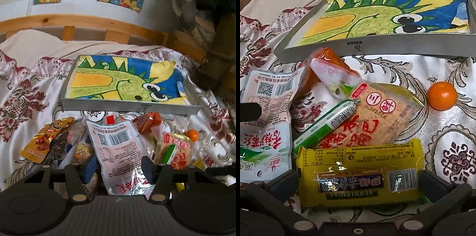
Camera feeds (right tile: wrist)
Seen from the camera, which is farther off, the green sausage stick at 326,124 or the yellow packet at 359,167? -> Probably the green sausage stick.
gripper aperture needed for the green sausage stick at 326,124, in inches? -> I'd say 0.7 in.
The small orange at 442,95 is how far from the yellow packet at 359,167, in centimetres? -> 11.6 cm
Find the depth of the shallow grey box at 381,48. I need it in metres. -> It's 0.240 m away.
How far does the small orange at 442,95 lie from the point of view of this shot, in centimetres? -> 18.4 cm.
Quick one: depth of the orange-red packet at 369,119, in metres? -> Approximately 0.188 m.
